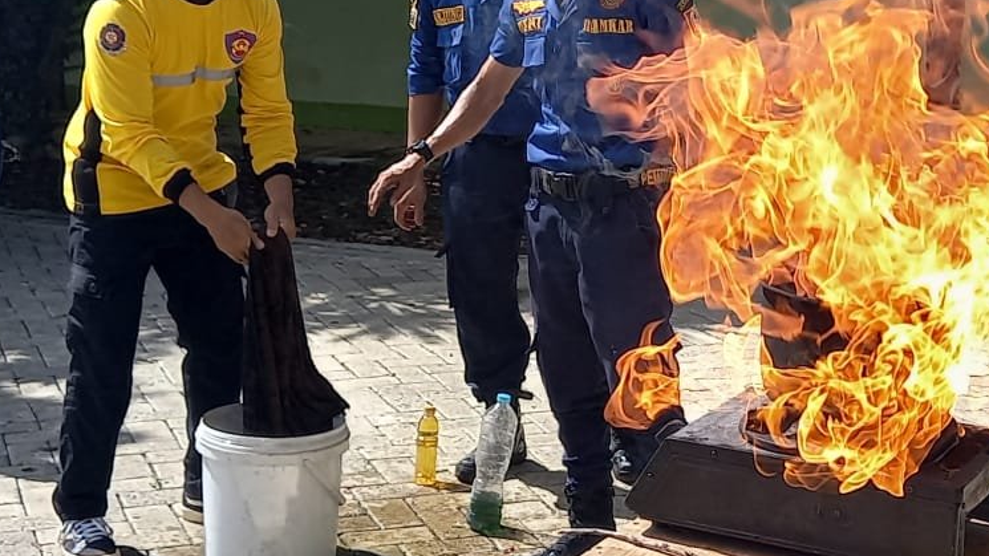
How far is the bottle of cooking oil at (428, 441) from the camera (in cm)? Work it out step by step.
Edges: (427, 405), (426, 487)
Real size ≈ 27.8 cm
Size in pixels = √((427 - 426)² + (487 - 405)²) = 82 px
Focal length ≈ 1580 px
Depth = focal length · real size / size in pixels = 1580 · 27.8 / 82 = 535.7 cm
